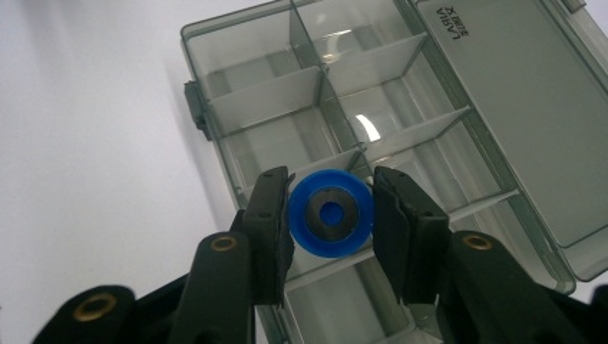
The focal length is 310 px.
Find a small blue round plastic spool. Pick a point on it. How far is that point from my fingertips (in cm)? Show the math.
Where the fingertips would meet: at (327, 195), depth ≈ 11.2 cm
Small blue round plastic spool: at (327, 178), depth ≈ 9.2 cm
Ahead = object depth - fingertip depth = 9.2 - 11.2 = -2.0 cm
Right of the fingertips ≈ -0.2 cm
Down from the fingertips ≈ -0.7 cm
Straight-line distance = √(ahead² + right² + down²) = √((-2.0)² + (-0.2)² + (-0.7)²) = 2.1 cm
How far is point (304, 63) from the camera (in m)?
0.195
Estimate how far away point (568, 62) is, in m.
0.214
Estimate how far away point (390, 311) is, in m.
0.170
